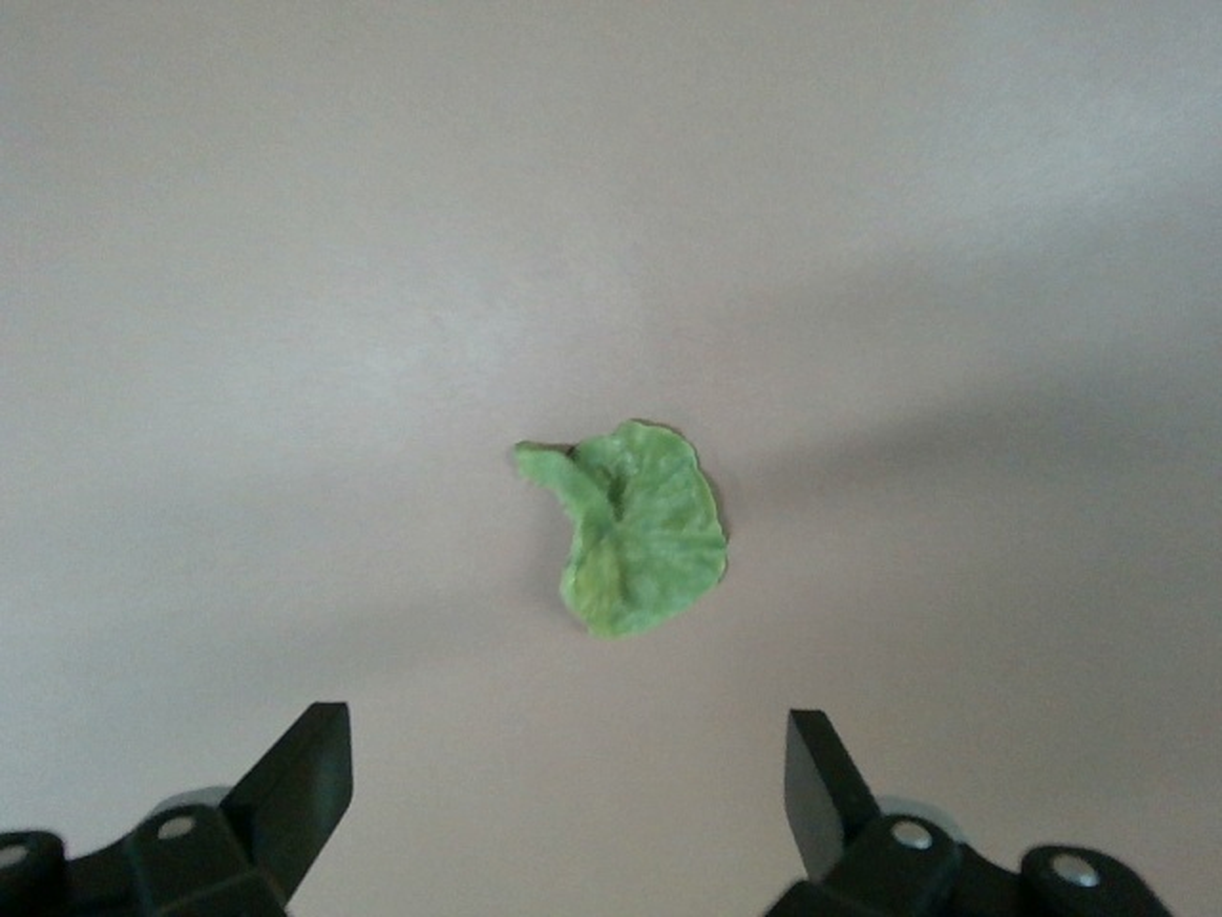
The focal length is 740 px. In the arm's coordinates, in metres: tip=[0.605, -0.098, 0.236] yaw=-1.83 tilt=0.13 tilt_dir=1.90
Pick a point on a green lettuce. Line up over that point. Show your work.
Green lettuce: pixel (646, 553)
Where the gripper would land: (643, 514)
Error right in the picture: about 0.001 m
Error up in the picture: about -0.022 m
Picture right, in the arm's axes = (cos(yaw), sin(yaw)) = (cos(-1.83), sin(-1.83)) = (-0.256, -0.967)
Picture up, in the arm's axes = (-sin(yaw), cos(yaw)) = (0.967, -0.256)
Move = error right * picture right + error up * picture up = 0.001 * (-0.256, -0.967) + (-0.022) * (0.967, -0.256) = (-0.022, 0.005) m
Target = tip + move = (0.605, -0.098) + (-0.022, 0.005) = (0.583, -0.093) m
Distance to move = sqrt((-0.022)^2 + 0.005^2) = 0.023 m
Lined up already (within 0.02 m)? 0.023 >= 0.02, so no
